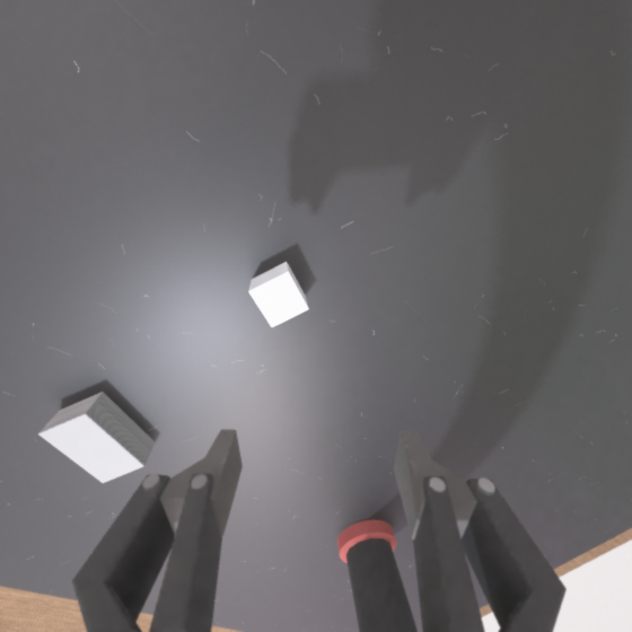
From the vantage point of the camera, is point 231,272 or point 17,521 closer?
point 231,272

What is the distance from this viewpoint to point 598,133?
228mm

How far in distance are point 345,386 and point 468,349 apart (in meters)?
0.14

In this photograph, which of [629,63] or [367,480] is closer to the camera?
[629,63]

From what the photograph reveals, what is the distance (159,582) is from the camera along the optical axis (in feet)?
1.43

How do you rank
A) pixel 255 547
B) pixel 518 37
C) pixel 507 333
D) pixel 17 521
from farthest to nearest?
pixel 255 547 → pixel 17 521 → pixel 507 333 → pixel 518 37

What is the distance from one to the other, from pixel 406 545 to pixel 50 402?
0.55 m

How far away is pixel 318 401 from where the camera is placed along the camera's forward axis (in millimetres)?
315

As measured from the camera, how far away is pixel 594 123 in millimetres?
225

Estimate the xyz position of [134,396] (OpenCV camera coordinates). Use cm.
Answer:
(-18.0, 8.0, 28.1)

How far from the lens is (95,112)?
18.3 cm

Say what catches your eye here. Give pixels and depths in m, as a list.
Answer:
- block [278, 295]: 0.223 m

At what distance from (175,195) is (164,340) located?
4.97 inches

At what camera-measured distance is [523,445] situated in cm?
40.0

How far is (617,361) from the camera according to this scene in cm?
34.9

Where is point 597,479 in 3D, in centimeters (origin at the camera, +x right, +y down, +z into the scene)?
(46.4, 26.9, 46.7)

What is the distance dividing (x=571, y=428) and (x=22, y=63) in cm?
65.6

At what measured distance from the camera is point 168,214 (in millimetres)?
214
